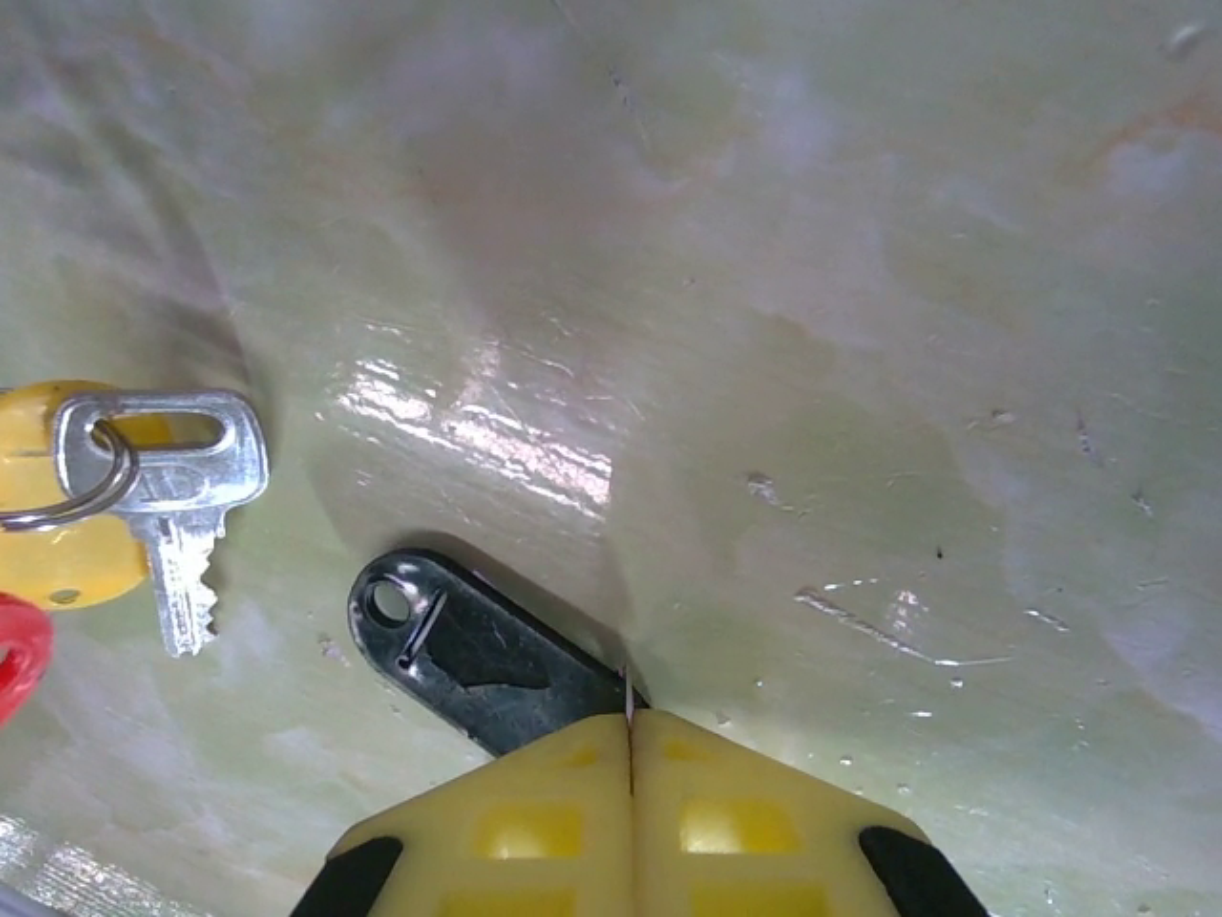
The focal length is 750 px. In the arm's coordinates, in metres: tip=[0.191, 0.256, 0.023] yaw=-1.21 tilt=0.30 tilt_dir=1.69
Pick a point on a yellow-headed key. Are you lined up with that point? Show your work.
Yellow-headed key: pixel (161, 469)
Where the gripper would land: (654, 691)
Error right in the image ≈ -0.065 m
Error up in the image ≈ 0.033 m
Image right, in the arm's axes = (cos(yaw), sin(yaw)) = (cos(-1.21), sin(-1.21)) = (0.353, -0.936)
Image up, in the arm's axes = (-sin(yaw), cos(yaw)) = (0.936, 0.353)
Move = error right × image right + error up × image up = -0.065 × (0.353, -0.936) + 0.033 × (0.936, 0.353) = (0.008, 0.072) m
New position = tip + move = (0.191, 0.256) + (0.008, 0.072) = (0.199, 0.328) m
Distance to move = √(0.008² + 0.072²) = 0.072 m
Lined up (within 0.02 m)? 0.072 ≥ 0.02, so no
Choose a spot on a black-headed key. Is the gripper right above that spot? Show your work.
Black-headed key: pixel (461, 640)
Where the gripper would land: (654, 691)
Error right in the image ≈ -0.026 m
Error up in the image ≈ 0.007 m
Image right, in the arm's axes = (cos(yaw), sin(yaw)) = (cos(-1.21), sin(-1.21)) = (0.353, -0.936)
Image up, in the arm's axes = (-sin(yaw), cos(yaw)) = (0.936, 0.353)
Move = error right × image right + error up × image up = -0.026 × (0.353, -0.936) + 0.007 × (0.936, 0.353) = (-0.003, 0.027) m
New position = tip + move = (0.191, 0.256) + (-0.003, 0.027) = (0.188, 0.283) m
Distance to move = √((-0.003)² + 0.027²) = 0.027 m
Lined up (within 0.02 m)? 0.027 ≥ 0.02, so no
